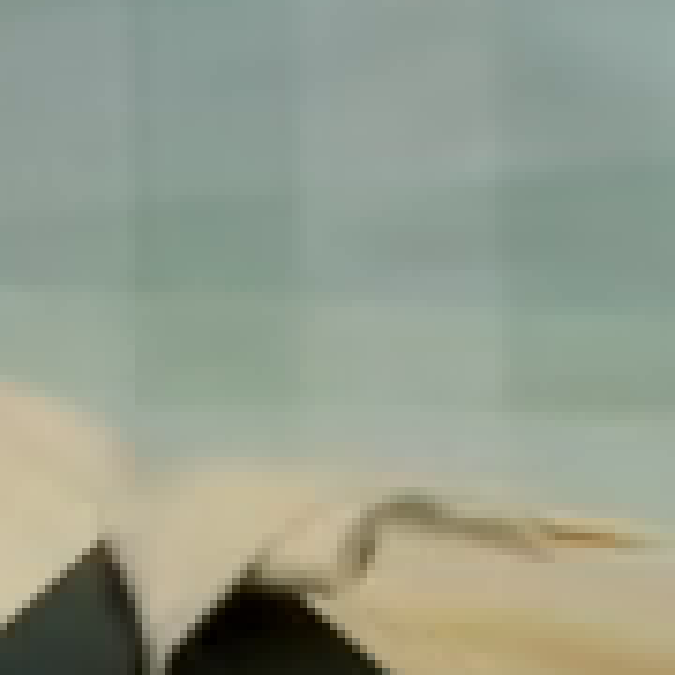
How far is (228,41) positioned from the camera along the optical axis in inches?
12.54

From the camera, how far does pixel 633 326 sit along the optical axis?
281 mm

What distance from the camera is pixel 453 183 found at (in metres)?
0.296

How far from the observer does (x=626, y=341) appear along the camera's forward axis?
0.281 meters

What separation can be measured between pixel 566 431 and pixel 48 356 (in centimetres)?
11.2

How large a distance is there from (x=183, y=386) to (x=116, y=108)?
5.6cm

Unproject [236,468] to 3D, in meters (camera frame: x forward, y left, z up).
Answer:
(0.325, 0.019, -0.025)

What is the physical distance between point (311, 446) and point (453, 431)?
0.099 feet

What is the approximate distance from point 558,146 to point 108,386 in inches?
4.14

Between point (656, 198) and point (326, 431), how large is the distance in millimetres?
74

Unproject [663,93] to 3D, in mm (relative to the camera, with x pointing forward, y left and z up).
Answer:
(275, -51, 38)

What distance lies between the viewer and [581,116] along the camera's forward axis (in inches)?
11.15

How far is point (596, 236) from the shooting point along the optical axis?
28.3cm

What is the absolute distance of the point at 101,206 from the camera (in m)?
0.337

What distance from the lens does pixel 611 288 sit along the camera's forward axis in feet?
0.927

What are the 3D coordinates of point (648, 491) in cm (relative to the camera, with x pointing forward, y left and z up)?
(28.1, -4.9, -2.4)

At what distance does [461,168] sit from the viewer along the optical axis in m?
0.295
